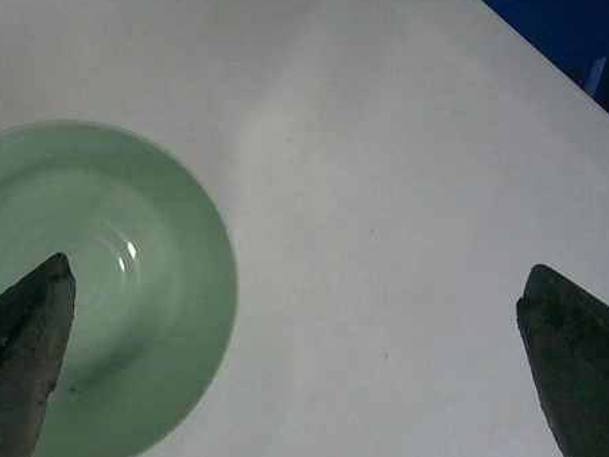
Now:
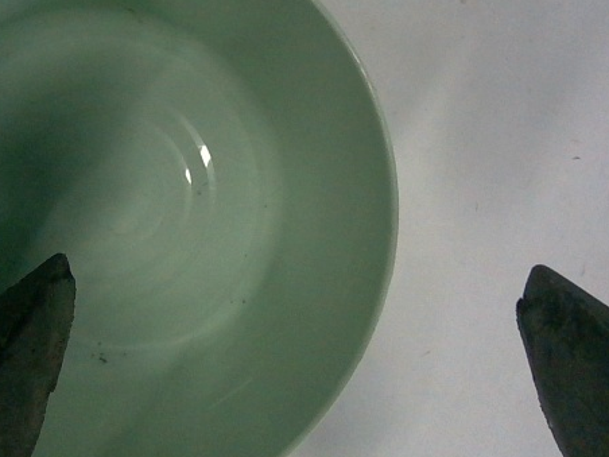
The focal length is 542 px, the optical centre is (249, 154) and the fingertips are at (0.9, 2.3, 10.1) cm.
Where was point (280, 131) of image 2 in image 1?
[178, 233]
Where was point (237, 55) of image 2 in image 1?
[149, 189]
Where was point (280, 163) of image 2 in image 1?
[180, 253]
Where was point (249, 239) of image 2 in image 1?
[164, 304]
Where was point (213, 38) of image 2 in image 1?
[133, 180]
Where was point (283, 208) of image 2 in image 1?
[182, 280]
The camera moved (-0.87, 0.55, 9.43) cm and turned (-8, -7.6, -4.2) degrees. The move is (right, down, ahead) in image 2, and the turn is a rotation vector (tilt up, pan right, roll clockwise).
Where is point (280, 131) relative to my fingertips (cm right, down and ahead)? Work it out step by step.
Same point in image 1: (178, 233)
Lens distortion: small
With the camera's turn undone = (178, 233) rotated by (8, 7.6, 4.2) degrees = (248, 154)
Disparity in x = 248 − 280 = -32 px
Pixels from centre = 248 − 249 = -1 px
Depth = (focal length × move right − pixels from centre × move ahead) ÷ disparity = (542 × (-0.87) − (-1) × 9.43) ÷ (-32) = (-471.54 − (-9.43)) ÷ (-32) = -462.11 ÷ (-32) = 14.4 cm
Right of the camera = (x − centre x) × depth ÷ focal length = (280 − 249) × 14.4 ÷ 542 = 0.8 cm
Down from the camera = (y − centre y) × depth ÷ focal length = (131 − 154) × 14.4 ÷ 542 = -0.6 cm
Offset = (right, down, depth) − fingertips = (0.8, -0.6, 14.4) − (0.9, 2.3, 10.1) = (-0.1, -2.9, 4.3) cm
Is that point where the fingertips would close? no
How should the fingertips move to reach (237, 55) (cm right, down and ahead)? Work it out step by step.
Same point in image 1: (149, 189)
Lens distortion: small
With the camera's turn undone = (149, 189) rotated by (8, 7.6, 4.2) degrees = (222, 108)
Disparity in y = 108 − 55 = 53 px
Pixels from centre = 108 − 154 = -46 px
Depth = (focal length × move down − pixels from centre × move ahead) ÷ disparity = (542 × 0.55 − (-46) × 9.43) ÷ 53 = (298.1 − (-433.78)) ÷ 53 = 731.88 ÷ 53 = 13.8 cm
Right of the camera = (x − centre x) × depth ÷ focal length = (237 − 249) × 13.8 ÷ 542 = -0.3 cm
Down from the camera = (y − centre y) × depth ÷ focal length = (55 − 154) × 13.8 ÷ 542 = -2.5 cm
Offset = (right, down, depth) − fingertips = (-0.3, -2.5, 13.8) − (0.9, 2.3, 10.1) = (-1.2, -4.8, 3.7) cm
Is that point where the fingertips would close? no
